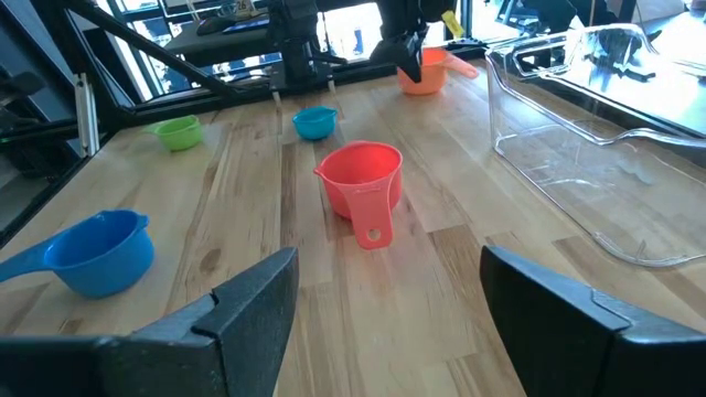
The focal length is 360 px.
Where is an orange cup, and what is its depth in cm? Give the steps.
Pixel: (439, 61)
Edges: (427, 48), (442, 88)
Apparent size = sqrt((442 - 427)^2 + (88 - 48)^2) = 43 px
Actual size: about 7.3 cm
Depth = focal length * actual size / apparent size = 360 * 7.3 / 43 = 61.1 cm
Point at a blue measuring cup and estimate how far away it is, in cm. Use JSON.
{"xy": [118, 257], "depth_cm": 29.3}
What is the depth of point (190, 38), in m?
1.06
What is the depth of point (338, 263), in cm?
30.5
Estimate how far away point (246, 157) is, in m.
0.50
